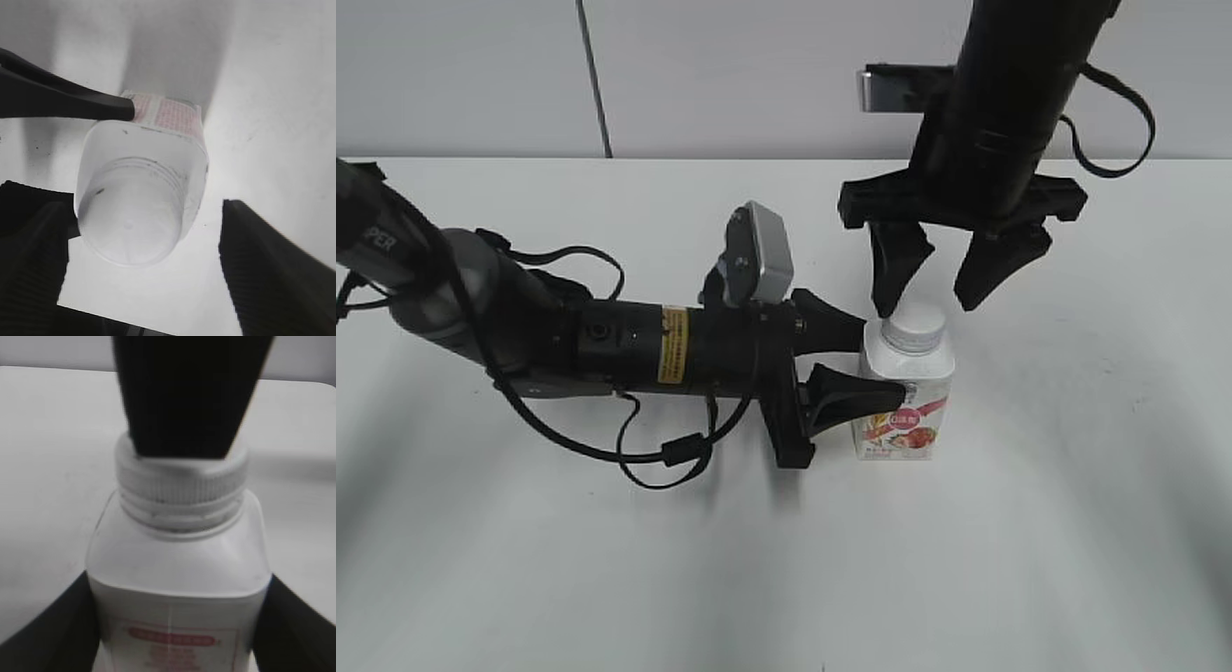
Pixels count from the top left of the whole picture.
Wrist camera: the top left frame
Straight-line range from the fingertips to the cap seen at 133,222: 0.7 cm.
